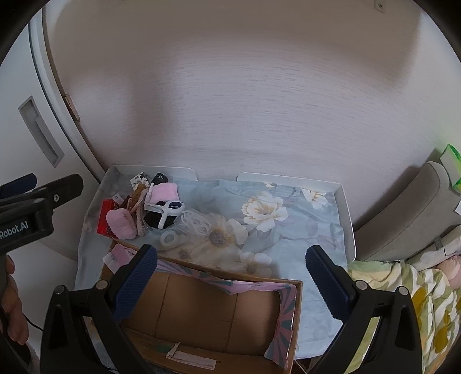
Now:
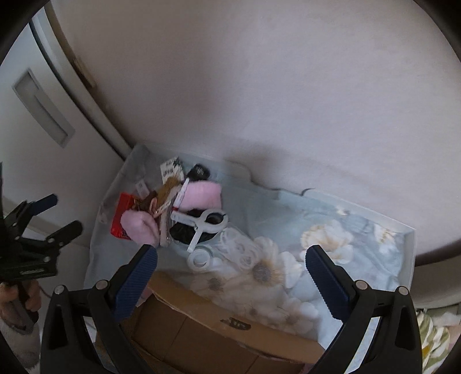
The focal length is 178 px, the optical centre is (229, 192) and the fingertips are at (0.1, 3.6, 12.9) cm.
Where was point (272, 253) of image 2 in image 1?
[222, 222]
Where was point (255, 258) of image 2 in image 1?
[209, 227]
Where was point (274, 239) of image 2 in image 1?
[221, 213]
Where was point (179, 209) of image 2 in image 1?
[149, 202]
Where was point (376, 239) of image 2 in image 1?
[307, 199]
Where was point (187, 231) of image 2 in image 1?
[156, 217]
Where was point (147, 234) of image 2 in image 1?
[127, 225]
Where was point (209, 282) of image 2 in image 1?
[178, 253]
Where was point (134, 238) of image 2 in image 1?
[116, 232]
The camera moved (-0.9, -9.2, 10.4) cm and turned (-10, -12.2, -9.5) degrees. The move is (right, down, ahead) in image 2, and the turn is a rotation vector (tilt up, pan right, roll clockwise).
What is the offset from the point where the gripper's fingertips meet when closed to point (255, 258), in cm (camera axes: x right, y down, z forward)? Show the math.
Match in image 1: (209, 227)
Lens distortion: small
With the camera's turn undone = (209, 227) rotated by (10, 12.2, 9.5) degrees = (244, 195)
Parallax in y = 195 − 258 = -63 px
Pixels from centre = 195 − 192 = 3 px
Depth = (focal length × move down − pixels from centre × move ahead) / parallax = (178 × (-9.2) − 3 × 10.4) / (-63) = (-1637.6 − 31.2) / (-63) = -1668.8 / (-63) = 26.5 cm
Right of the camera ≈ 4.2 cm
Down from the camera ≈ 10.3 cm
Offset = (right, down, depth) − fingertips = (4.2, 10.3, 26.5) − (0.1, 3.6, 12.9) = (4.1, 6.7, 13.6) cm
Between the fingers? no
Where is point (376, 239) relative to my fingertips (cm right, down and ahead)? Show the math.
Match in image 1: (307, 199)
Lens distortion: too large to triangulate
Depth ≈ 21.3 cm
Right of the camera ≈ 24.4 cm
Down from the camera ≈ 7.7 cm
Offset = (right, down, depth) − fingertips = (24.4, 7.7, 21.3) − (0.1, 3.6, 12.9) = (24.3, 4.1, 8.4) cm
Between the fingers? no
